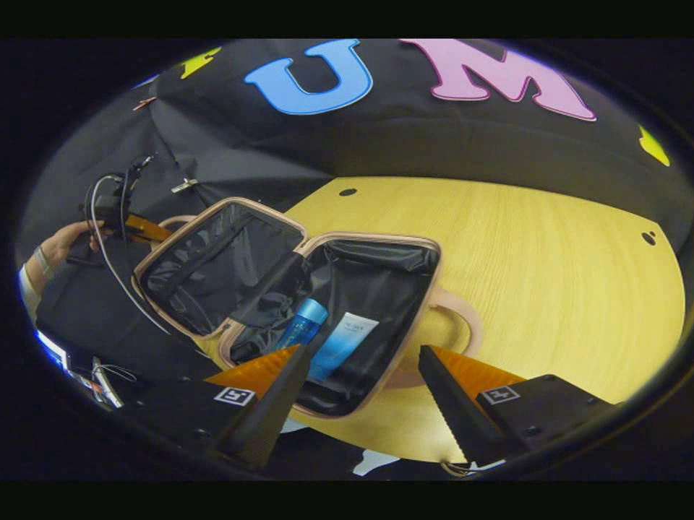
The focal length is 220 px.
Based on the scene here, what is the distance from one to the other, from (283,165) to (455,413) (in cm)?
74.8

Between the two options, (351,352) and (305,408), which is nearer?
(305,408)

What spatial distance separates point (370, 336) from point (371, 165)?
0.56 metres

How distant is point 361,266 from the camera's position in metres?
0.36

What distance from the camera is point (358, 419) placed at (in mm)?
194

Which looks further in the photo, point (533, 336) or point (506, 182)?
point (506, 182)

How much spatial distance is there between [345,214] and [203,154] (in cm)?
51.7

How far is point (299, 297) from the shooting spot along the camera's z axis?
1.162ft

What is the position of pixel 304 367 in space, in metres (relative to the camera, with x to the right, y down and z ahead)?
(-0.029, 0.080, 0.126)

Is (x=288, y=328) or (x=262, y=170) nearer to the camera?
(x=288, y=328)

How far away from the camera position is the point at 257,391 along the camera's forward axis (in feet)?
0.25

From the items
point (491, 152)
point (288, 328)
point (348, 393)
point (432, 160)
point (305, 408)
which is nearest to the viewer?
point (305, 408)

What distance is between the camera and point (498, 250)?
0.32 metres

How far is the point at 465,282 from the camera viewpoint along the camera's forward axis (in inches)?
11.56

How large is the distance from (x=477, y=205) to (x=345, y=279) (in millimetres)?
356

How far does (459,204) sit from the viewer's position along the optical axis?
438 millimetres

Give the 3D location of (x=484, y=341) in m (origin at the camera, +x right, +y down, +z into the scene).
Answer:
(0.174, 0.114, 0.216)

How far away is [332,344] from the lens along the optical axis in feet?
0.90

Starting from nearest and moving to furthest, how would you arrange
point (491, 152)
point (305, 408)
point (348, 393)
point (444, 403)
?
1. point (444, 403)
2. point (305, 408)
3. point (348, 393)
4. point (491, 152)

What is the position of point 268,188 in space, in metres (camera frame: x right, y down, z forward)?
(-0.269, -0.281, 0.675)

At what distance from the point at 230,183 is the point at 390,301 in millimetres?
649

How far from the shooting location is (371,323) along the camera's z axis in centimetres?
28.7

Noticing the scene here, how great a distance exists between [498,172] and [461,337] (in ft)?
1.58
